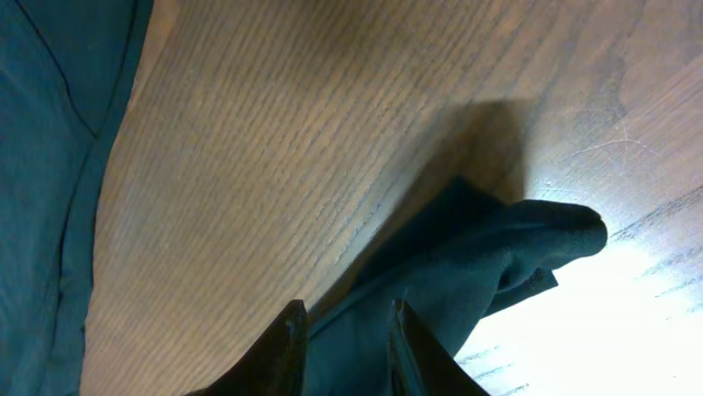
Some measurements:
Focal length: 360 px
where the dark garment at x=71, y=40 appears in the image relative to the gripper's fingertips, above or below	above
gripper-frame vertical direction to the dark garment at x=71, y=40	up
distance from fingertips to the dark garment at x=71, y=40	20.0 centimetres
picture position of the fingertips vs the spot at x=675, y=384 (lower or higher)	higher
